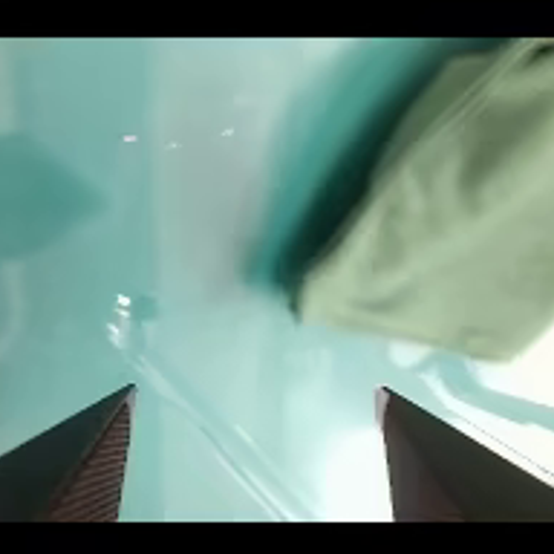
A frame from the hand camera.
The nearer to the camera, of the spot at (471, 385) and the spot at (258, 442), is the spot at (258, 442).
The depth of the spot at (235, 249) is 26 centimeters.
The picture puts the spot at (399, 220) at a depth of 28 centimeters.
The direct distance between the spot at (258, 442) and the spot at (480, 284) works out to 12 centimeters.
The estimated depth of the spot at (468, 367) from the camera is 35 centimeters.
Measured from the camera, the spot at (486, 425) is 38 centimeters away.
